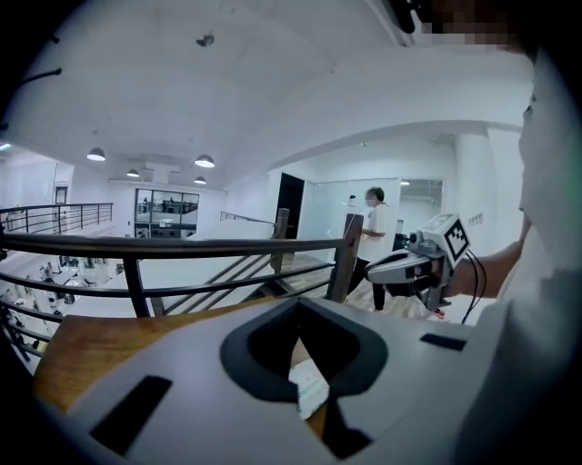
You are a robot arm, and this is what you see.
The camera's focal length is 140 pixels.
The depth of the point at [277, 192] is 3.60 m.
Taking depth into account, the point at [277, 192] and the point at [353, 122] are 2.59 m apart.
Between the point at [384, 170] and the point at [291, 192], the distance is 2.59 m.
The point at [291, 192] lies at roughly 4.07 m from the camera.
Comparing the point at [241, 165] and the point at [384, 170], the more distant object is the point at [241, 165].
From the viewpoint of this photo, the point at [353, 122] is 1.28 m away.
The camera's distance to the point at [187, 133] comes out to 2.98 m.
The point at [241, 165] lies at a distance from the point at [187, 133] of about 2.02 m.
